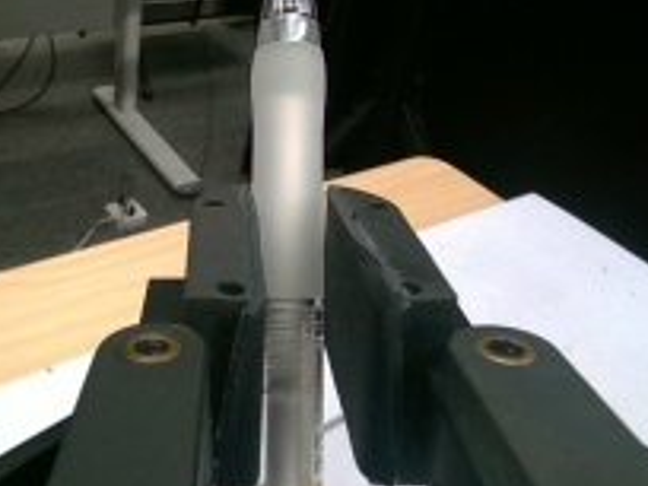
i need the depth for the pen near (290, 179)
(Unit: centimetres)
9.3 centimetres.
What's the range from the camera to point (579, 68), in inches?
42.2 inches.
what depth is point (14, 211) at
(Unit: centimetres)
137.3 centimetres.
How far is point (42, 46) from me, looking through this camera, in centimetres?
199.6 centimetres.
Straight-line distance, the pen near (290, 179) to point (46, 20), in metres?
1.595 metres.
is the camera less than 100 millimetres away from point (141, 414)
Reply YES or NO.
YES.
